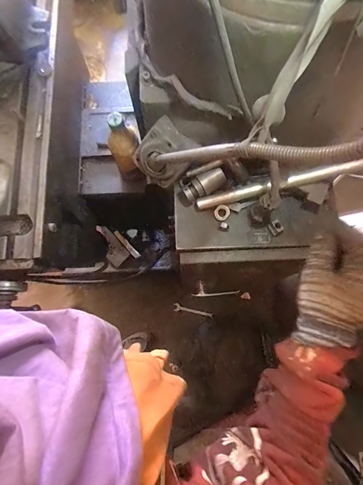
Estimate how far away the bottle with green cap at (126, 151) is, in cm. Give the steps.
Opposite edges: (109, 114), (140, 180)
True size: about 16.6 cm
Size in pixels = sqrt((140 - 109)^2 + (180 - 114)^2) = 73 px
Focal length: about 290 px
Distance from the camera = focal length * true size / size in pixels = 290 * 16.6 / 73 = 65.9 cm
